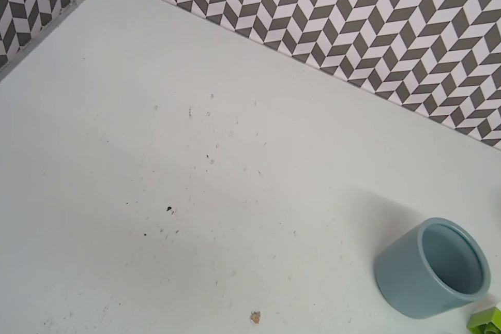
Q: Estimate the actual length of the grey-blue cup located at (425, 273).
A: 9.9 centimeters.
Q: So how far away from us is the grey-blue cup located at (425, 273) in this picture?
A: 31.1 centimeters.
